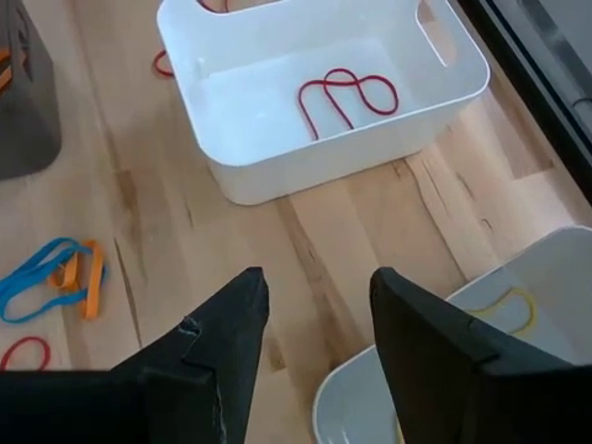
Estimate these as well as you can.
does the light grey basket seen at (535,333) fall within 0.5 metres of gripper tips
yes
